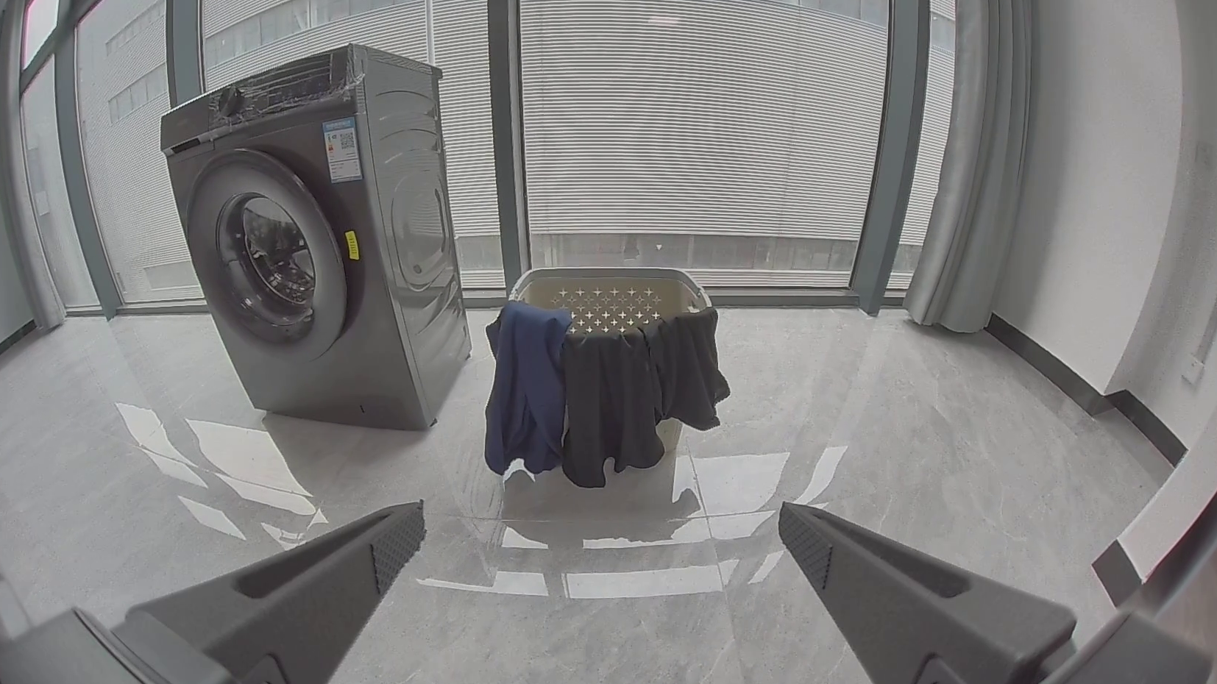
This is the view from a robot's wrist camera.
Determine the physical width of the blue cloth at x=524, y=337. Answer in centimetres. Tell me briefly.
The blue cloth at x=524, y=337 has a width of 12.6 cm.

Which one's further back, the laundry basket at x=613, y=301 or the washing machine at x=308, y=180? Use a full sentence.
In this photo, of the laundry basket at x=613, y=301 and the washing machine at x=308, y=180, the more distant one is the laundry basket.

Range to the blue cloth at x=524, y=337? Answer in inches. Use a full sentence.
From the lens, the blue cloth at x=524, y=337 is about 24.9 in away.

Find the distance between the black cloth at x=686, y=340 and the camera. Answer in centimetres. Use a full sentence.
The camera sees the black cloth at x=686, y=340 at a depth of 65.0 cm.

